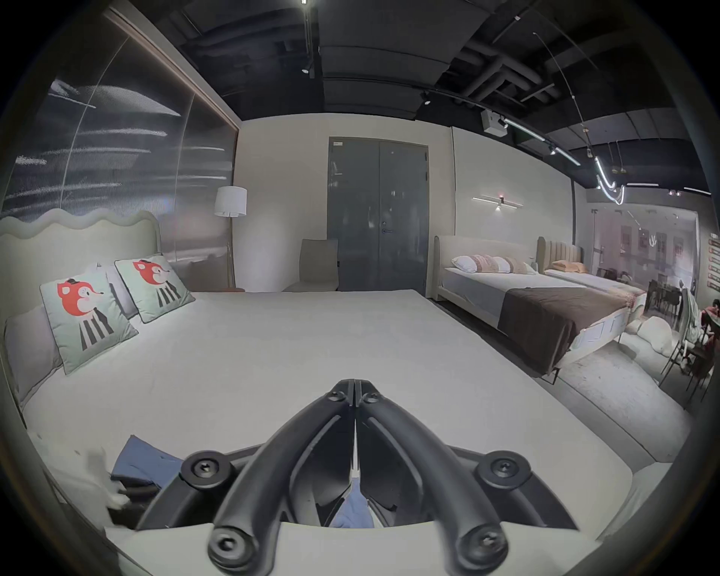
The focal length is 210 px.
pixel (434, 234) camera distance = 2.96m
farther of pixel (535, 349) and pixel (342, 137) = pixel (342, 137)
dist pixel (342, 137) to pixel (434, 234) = 1.94m
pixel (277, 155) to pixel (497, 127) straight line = 3.59m
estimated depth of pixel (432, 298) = 3.10m
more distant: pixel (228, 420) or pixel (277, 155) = pixel (277, 155)
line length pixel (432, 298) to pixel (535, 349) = 1.99m
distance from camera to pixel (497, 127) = 2.43m
